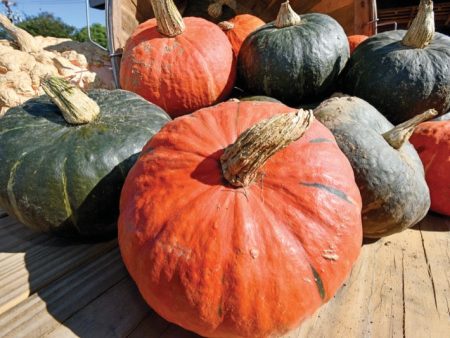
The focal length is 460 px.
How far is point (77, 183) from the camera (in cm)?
64.2
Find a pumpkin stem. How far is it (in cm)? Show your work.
Pixel: (262, 145)
Edge pixels: (223, 174), (311, 110)
Apparent span = √((311 - 223)² + (174 - 110)²) = 109 px
Real span ≈ 11.5 cm
Depth = focal length × real span / apparent span = 460 × 11.5 / 109 = 48.5 cm
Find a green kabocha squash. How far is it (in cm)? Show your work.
Pixel: (379, 163)
Edge pixels: (346, 96), (410, 226)
Apparent span = √((410 - 346)² + (226 - 96)²) = 145 px
Real span ≈ 21.0 cm
Depth = focal length × real span / apparent span = 460 × 21.0 / 145 = 66.6 cm
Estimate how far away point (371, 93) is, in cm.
89.5
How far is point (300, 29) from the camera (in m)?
0.923
